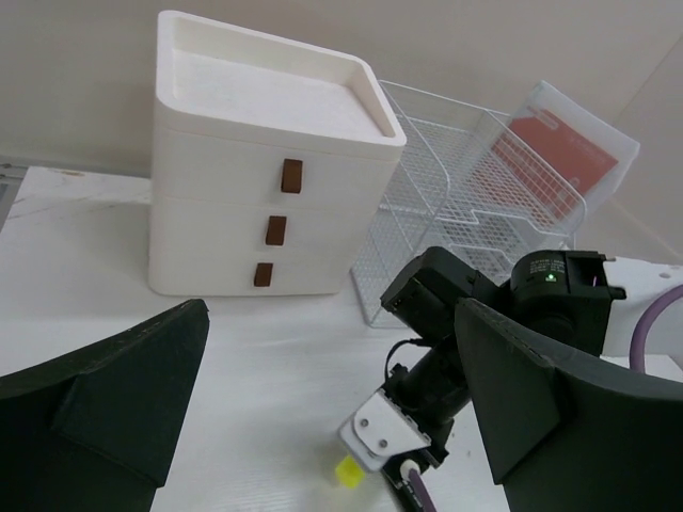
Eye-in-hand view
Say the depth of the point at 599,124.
24.8 inches.
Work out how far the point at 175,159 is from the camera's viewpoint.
15.9 inches.
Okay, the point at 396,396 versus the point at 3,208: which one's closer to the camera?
The point at 396,396.
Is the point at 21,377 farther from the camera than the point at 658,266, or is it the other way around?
The point at 658,266.
